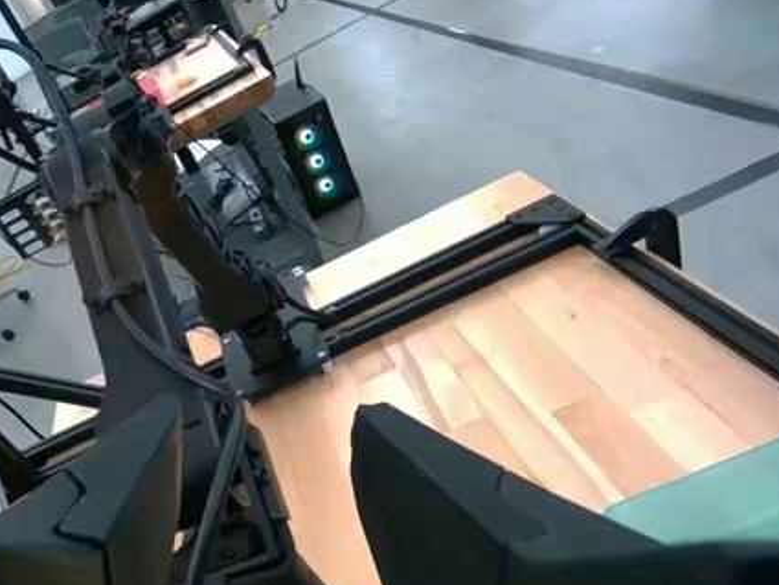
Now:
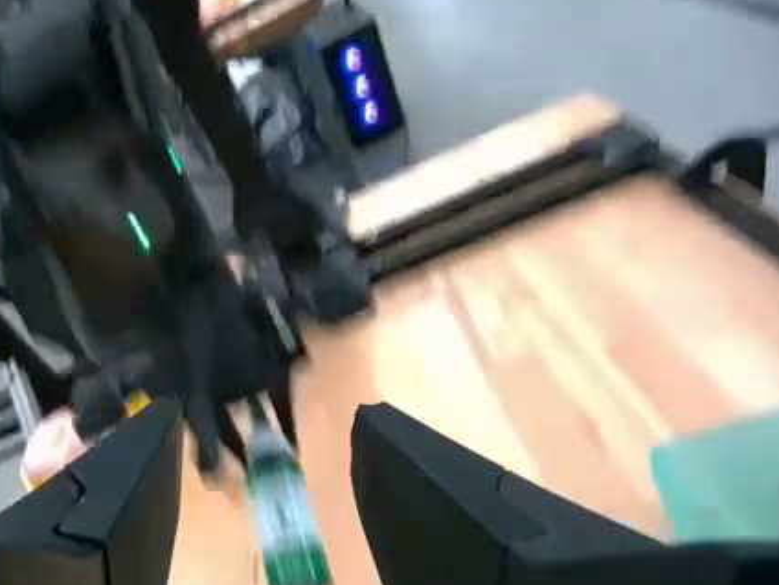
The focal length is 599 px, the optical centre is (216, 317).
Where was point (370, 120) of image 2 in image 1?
[325, 191]
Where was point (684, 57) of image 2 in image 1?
[606, 133]
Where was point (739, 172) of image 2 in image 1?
[657, 249]
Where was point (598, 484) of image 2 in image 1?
hidden
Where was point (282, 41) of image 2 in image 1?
[238, 121]
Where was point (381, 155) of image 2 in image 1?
[337, 224]
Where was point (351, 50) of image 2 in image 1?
[305, 128]
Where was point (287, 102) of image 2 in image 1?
[246, 176]
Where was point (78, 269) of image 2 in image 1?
moved
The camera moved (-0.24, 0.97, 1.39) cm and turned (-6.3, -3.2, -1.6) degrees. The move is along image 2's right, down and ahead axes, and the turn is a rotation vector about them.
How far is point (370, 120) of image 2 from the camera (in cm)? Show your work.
Same point in image 1: (325, 191)
Lens distortion: small
Without the rotation = (325, 191) rotated by (6.3, 3.2, 1.6) degrees = (368, 122)
Disparity in x = 368 - 370 = -2 px, too small to triangulate
Estimated depth ≈ 248.4 cm
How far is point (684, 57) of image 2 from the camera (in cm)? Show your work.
Same point in image 1: (606, 133)
Lens distortion: small
Without the rotation = (606, 133) rotated by (6.3, 3.2, 1.6) degrees = (680, 61)
Disparity in x = 680 - 684 = -4 px, too small to triangulate
Estimated depth ≈ 199.2 cm
